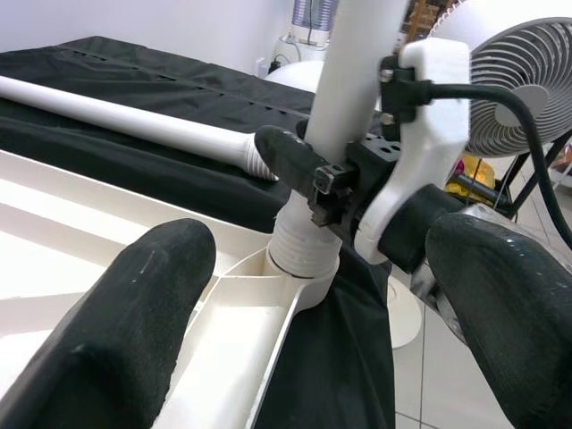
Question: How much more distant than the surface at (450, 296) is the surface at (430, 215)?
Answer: 0.088 metres

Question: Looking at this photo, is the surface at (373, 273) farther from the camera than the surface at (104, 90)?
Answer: no

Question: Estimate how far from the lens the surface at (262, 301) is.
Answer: 0.281 metres

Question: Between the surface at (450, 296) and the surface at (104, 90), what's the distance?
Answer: 0.603 metres

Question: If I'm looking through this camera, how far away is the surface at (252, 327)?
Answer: 0.268 metres

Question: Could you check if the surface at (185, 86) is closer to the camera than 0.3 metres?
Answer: no

